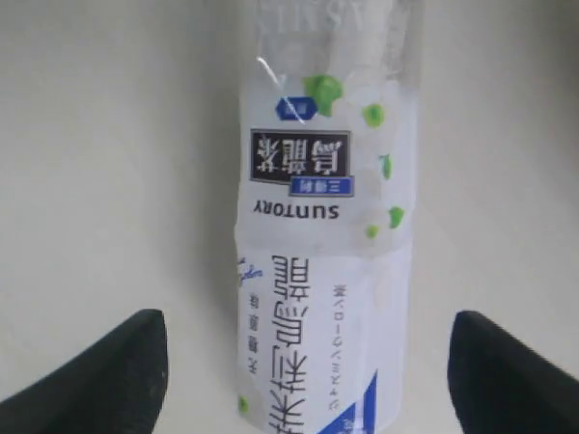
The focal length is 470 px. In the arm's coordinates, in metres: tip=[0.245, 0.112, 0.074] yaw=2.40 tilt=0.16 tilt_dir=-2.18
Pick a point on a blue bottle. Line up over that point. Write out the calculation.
Blue bottle: pixel (323, 261)
Where the gripper would land: (305, 300)
Error right in the image ≈ 0.006 m
Error up in the image ≈ 0.013 m
Image right, in the arm's axes = (cos(yaw), sin(yaw)) = (cos(2.40), sin(2.40)) = (-0.737, 0.675)
Image up, in the arm's axes = (-sin(yaw), cos(yaw)) = (-0.675, -0.737)
Move = error right × image right + error up × image up = 0.006 × (-0.737, 0.675) + 0.013 × (-0.675, -0.737) = (-0.013, -0.006) m
Target = tip + move = (0.245, 0.112) + (-0.013, -0.006) = (0.232, 0.106) m
Distance to move = √((-0.013)² + (-0.006)²) = 0.014 m
Lined up before the move (within 0.02 m)? 0.014 < 0.02, so yes
